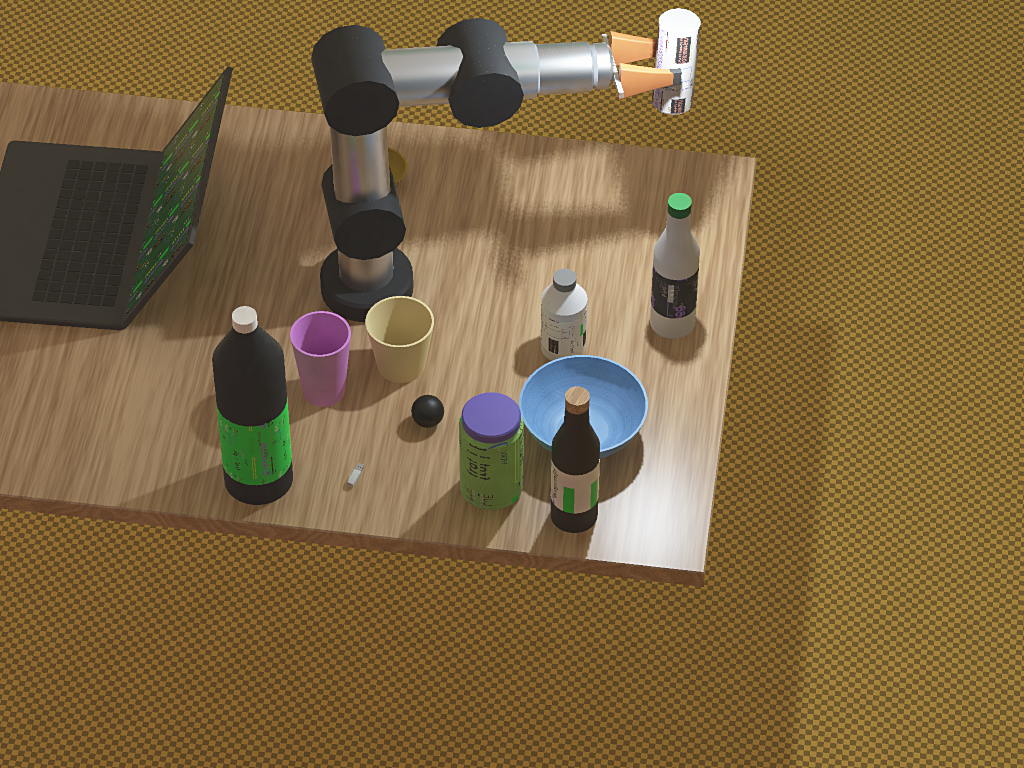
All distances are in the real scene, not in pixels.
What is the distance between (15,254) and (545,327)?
2.408 ft

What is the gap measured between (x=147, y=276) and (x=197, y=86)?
4.653 feet

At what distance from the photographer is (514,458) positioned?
13.432ft

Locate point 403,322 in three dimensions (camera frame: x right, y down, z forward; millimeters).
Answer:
(-142, -81, 4306)

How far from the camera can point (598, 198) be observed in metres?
4.517

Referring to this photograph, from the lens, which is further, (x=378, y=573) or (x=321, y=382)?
(x=378, y=573)

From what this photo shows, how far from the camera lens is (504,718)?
4.830 m

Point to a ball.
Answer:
[427, 411]

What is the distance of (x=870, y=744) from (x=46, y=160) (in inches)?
57.43

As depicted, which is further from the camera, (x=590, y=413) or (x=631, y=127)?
(x=631, y=127)

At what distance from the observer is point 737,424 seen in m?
5.199

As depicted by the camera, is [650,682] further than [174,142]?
Yes

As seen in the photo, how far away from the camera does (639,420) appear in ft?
13.801

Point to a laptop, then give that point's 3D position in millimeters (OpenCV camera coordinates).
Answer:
(101, 222), at (-558, -220, 4468)

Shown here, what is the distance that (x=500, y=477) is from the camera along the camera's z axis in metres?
4.106

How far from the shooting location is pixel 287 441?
4116 mm

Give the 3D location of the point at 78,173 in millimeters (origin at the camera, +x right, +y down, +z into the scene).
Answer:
(-597, -290, 4528)

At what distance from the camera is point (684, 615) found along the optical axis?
495.4 cm

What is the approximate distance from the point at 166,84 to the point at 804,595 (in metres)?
1.518
